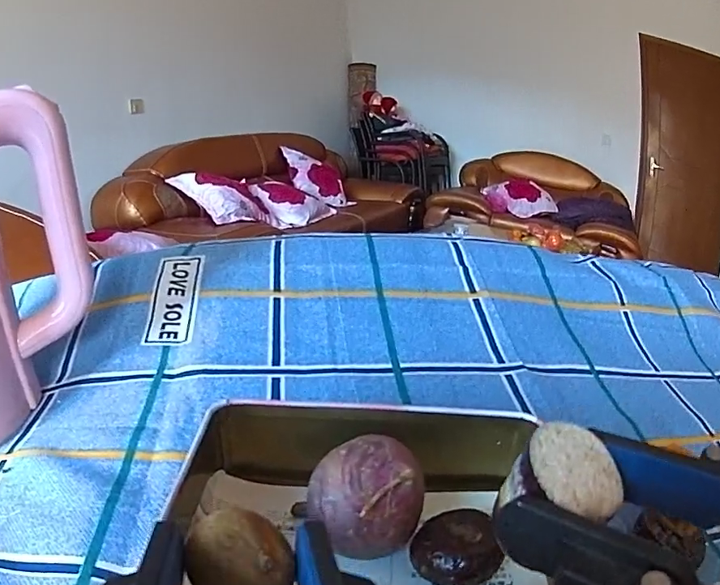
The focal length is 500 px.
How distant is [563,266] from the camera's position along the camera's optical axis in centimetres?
43.7

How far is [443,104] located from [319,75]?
3.548 ft

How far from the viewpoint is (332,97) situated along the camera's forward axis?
412.6cm

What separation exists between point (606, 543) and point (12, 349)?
0.310 metres

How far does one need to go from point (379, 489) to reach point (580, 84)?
14.361 ft

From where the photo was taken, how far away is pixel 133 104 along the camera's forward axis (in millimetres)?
2402

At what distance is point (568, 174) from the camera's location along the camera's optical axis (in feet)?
11.617

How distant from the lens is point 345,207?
9.940 feet

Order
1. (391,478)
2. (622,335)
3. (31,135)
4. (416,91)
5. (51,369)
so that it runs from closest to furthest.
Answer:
(391,478), (31,135), (51,369), (622,335), (416,91)

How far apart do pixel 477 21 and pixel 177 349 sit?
445.9 centimetres

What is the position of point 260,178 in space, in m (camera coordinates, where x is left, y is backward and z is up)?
(0.553, -2.856, 0.686)

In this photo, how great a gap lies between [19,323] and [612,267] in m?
0.506

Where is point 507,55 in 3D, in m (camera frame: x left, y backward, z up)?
(-1.357, -3.815, 2.072)

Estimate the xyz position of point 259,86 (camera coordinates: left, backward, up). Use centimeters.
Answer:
(62.0, -331.2, 150.7)

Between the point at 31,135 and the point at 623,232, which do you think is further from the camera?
the point at 623,232

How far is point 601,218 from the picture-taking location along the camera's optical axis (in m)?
3.207

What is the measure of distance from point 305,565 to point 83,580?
0.123 meters

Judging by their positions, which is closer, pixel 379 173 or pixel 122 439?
pixel 122 439

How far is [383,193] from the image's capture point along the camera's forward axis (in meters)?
3.450

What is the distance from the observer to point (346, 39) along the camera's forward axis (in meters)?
4.280

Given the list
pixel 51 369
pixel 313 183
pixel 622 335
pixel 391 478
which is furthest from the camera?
pixel 313 183

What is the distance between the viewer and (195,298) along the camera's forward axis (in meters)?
0.356

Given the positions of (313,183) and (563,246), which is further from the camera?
(313,183)
